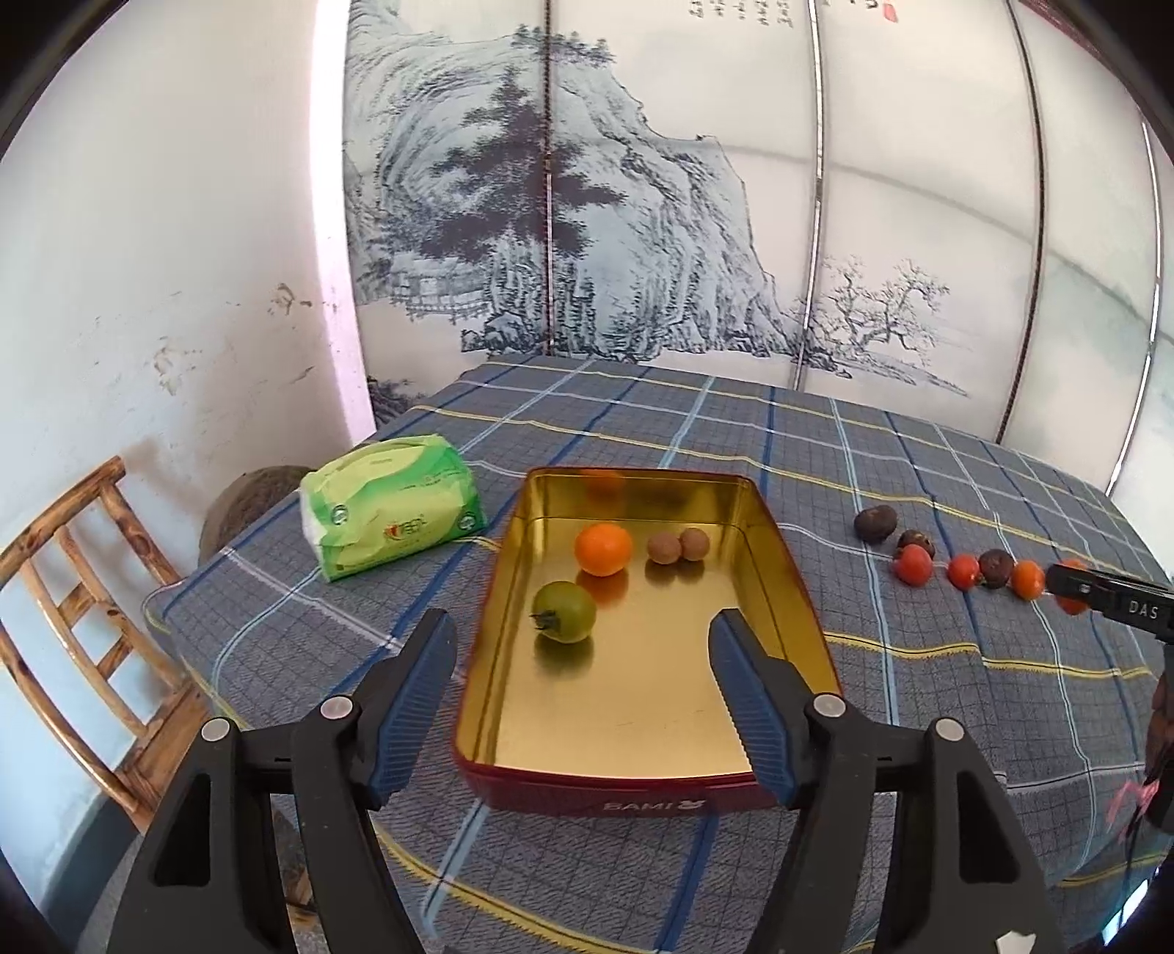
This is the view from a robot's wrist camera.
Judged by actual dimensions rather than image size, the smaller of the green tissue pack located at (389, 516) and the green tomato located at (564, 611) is the green tomato.
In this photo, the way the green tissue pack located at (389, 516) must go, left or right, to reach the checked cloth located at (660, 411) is right.
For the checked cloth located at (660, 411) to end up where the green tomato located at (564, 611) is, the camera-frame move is 10.9 cm left, 17.7 cm down and 32.5 cm back.
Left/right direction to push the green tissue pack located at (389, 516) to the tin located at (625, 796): right.
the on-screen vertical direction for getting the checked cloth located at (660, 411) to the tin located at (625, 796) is down
